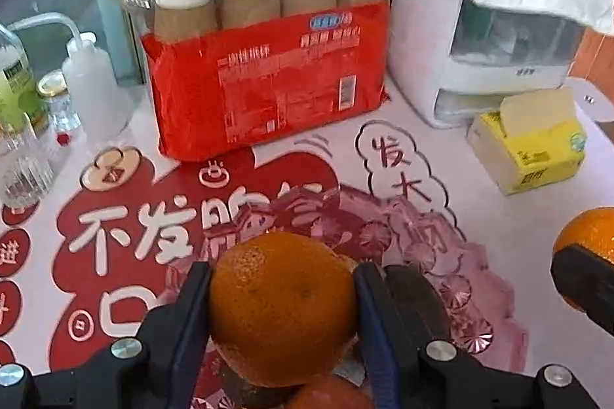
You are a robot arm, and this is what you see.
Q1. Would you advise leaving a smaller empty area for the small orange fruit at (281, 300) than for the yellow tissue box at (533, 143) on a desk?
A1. yes

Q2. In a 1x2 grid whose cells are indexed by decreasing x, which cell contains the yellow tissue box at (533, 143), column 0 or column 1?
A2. column 0

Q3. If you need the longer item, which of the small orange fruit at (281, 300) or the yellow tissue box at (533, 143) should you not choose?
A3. the small orange fruit

